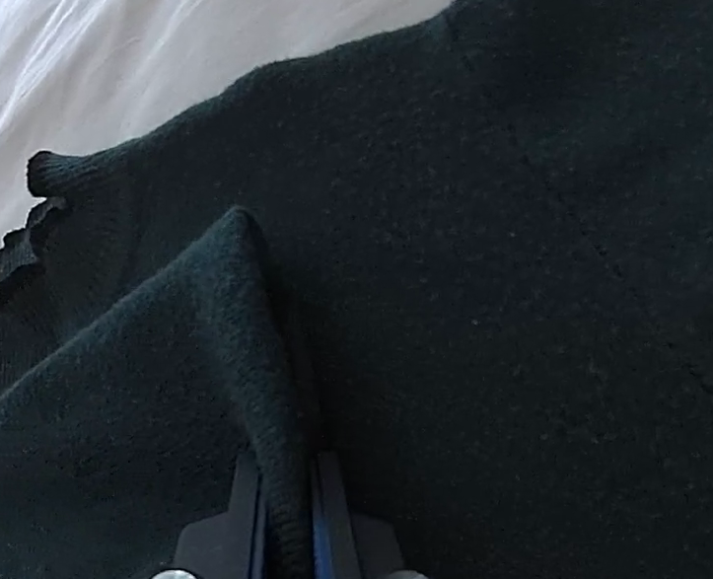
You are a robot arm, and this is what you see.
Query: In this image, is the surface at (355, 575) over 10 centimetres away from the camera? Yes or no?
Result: no
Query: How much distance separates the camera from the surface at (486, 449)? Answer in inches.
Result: It's 4.4 inches away.
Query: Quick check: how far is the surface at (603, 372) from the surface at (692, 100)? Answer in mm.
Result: Approximately 59 millimetres.
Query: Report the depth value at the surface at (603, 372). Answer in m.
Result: It's about 0.104 metres away.
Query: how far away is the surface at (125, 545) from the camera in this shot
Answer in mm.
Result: It's about 144 millimetres away.
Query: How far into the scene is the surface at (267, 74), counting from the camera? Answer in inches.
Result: Roughly 6.6 inches.
